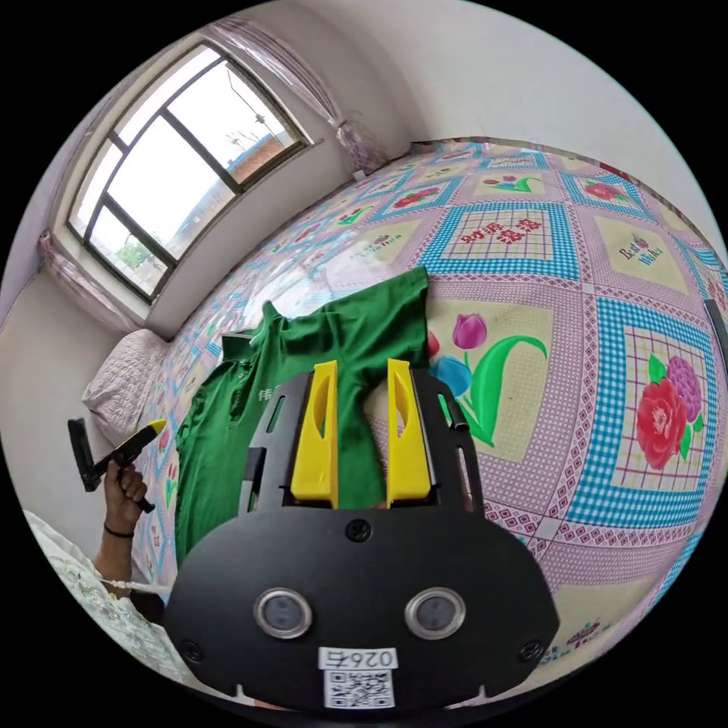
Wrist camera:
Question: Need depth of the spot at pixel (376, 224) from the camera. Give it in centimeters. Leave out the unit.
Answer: 49.4

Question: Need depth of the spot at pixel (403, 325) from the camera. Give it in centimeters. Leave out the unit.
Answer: 25.7

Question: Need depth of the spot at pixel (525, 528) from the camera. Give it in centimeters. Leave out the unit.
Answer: 10.8

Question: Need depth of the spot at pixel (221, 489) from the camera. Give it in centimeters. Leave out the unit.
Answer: 28.4

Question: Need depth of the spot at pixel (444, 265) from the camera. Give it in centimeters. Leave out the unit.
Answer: 29.0

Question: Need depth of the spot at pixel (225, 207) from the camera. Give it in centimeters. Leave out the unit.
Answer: 116.3

